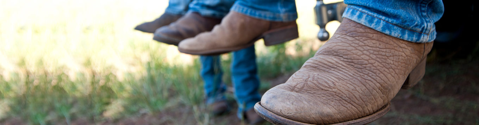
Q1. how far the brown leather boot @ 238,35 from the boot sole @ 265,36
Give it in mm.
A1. 74

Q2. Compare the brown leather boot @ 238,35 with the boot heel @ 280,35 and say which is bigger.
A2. brown leather boot

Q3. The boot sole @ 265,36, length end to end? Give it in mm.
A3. 294

